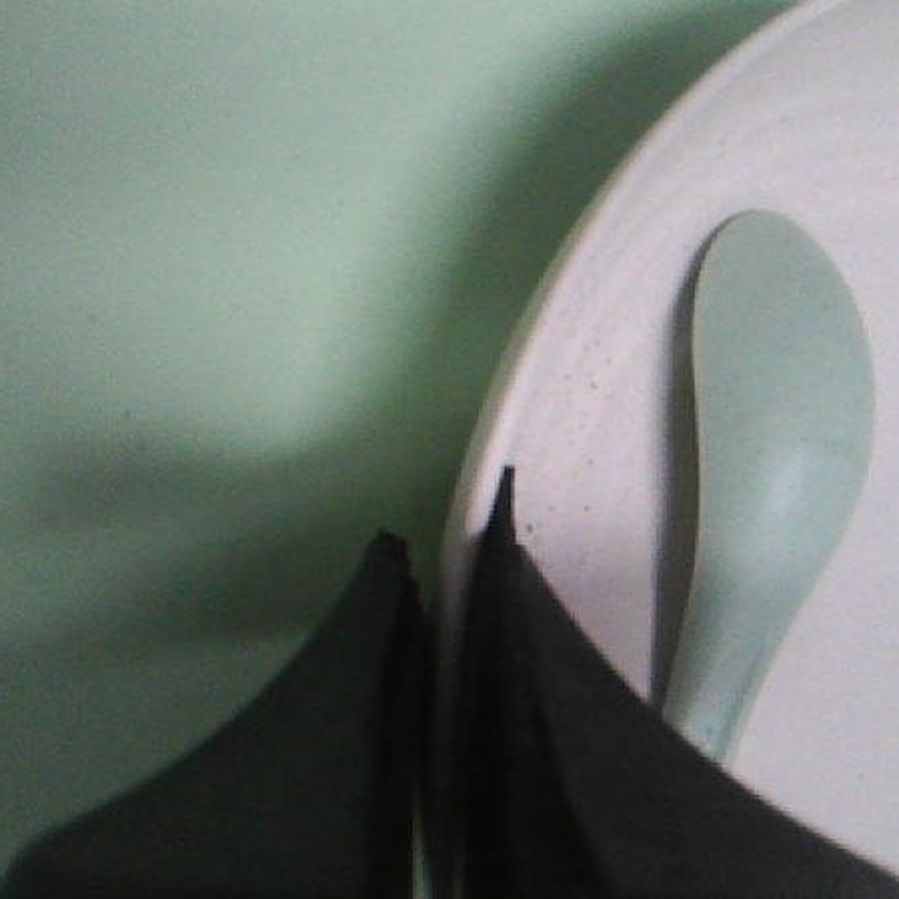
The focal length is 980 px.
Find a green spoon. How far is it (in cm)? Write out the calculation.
Pixel: (783, 383)
Endpoints: (761, 680), (792, 223)
Size in the image = sqrt((792 - 761)^2 + (680 - 223)^2) = 458 px
Real size: about 7.7 cm
Depth = focal length * real size / size in the image = 980 * 7.7 / 458 = 16.5 cm
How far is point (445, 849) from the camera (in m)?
0.109
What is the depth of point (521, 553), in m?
0.112
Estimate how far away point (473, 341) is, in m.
0.149
